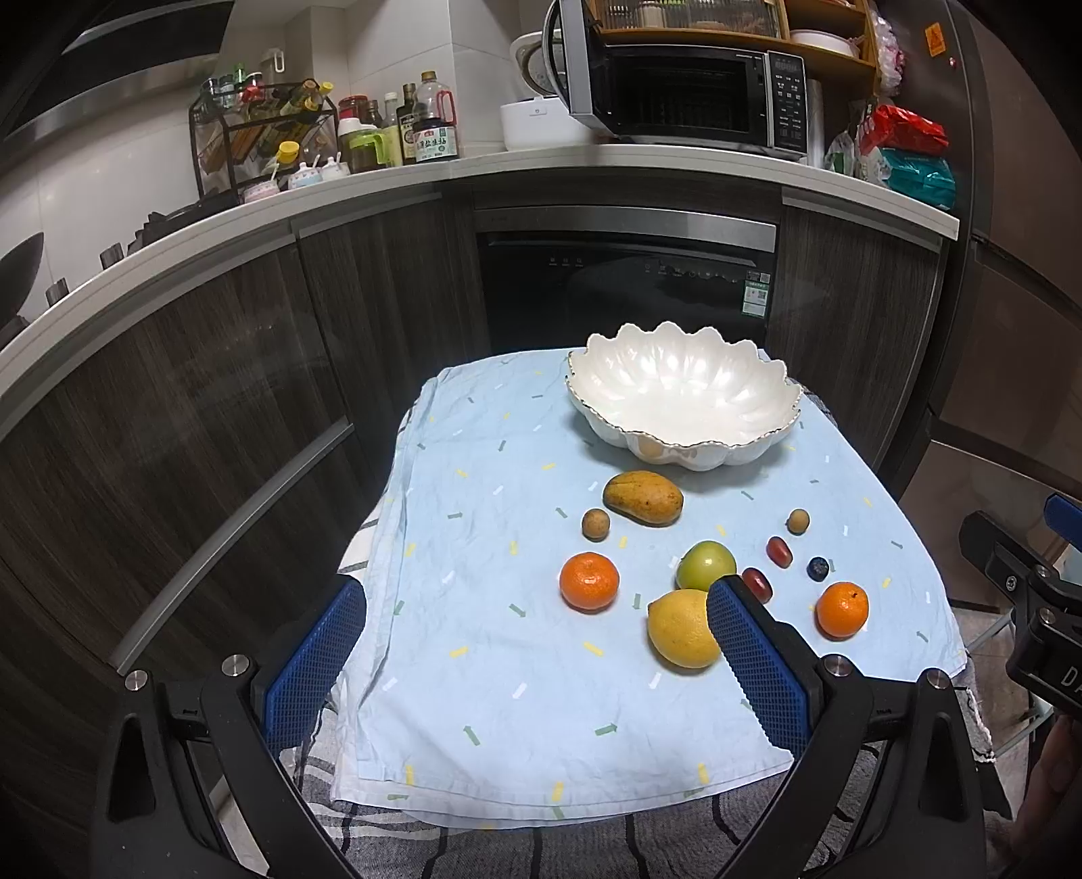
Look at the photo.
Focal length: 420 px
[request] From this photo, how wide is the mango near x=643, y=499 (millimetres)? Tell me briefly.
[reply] Edge to edge, the mango near x=643, y=499 spans 47 millimeters.
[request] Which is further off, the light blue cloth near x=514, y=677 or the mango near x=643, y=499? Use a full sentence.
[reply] In this photo, of the light blue cloth near x=514, y=677 and the mango near x=643, y=499, the more distant one is the mango.
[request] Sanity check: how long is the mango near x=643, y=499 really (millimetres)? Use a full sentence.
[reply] From one end to the other, the mango near x=643, y=499 is roughly 76 millimeters.
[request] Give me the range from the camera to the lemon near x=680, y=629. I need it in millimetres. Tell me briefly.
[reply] The lemon near x=680, y=629 sits 246 millimeters from the camera.
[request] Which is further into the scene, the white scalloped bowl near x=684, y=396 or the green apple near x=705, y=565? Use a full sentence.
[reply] Between the green apple near x=705, y=565 and the white scalloped bowl near x=684, y=396, the one that lies farther from the camera is the white scalloped bowl.
